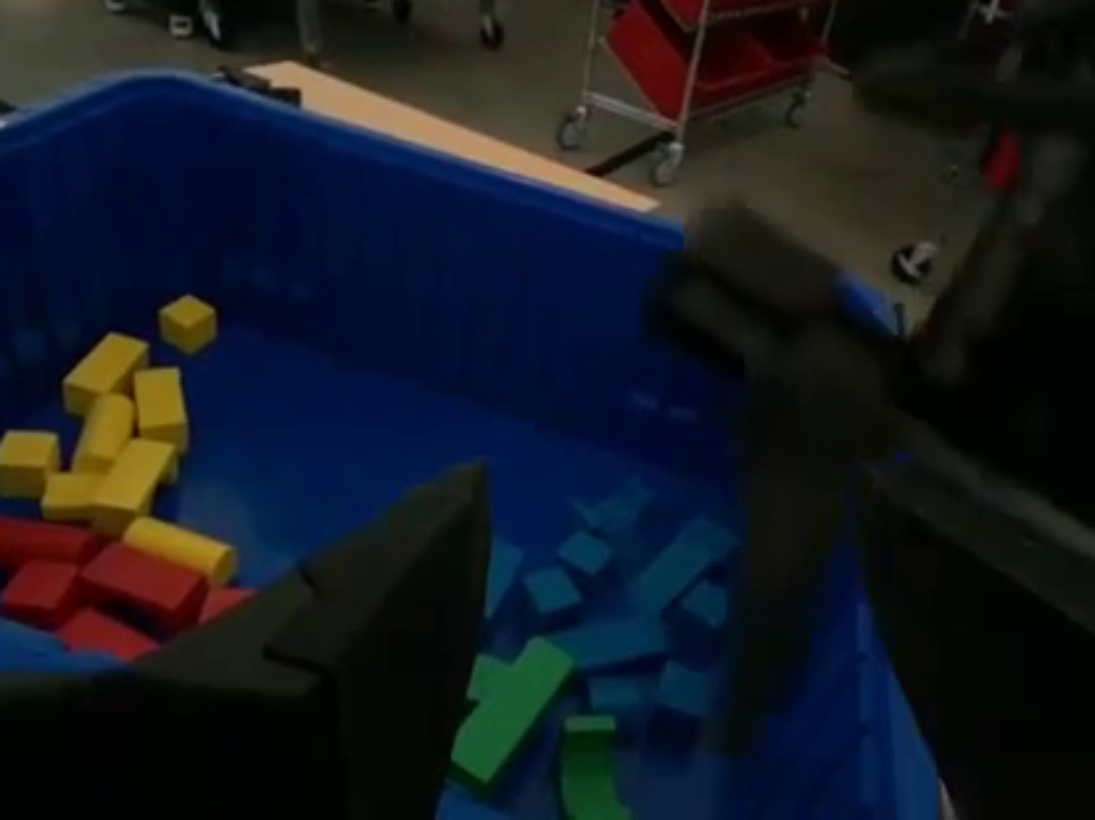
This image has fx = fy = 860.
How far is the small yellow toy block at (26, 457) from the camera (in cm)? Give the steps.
True size ≈ 4.2 cm
Opposite edges: (26, 431), (26, 497)
Size in the image = 497 − 431 = 66 px
Depth = focal length × true size ÷ size in the image = 860 × 4.2 ÷ 66 = 54.7 cm
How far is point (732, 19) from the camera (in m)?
2.984
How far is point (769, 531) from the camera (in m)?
0.187
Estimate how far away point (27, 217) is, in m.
0.538
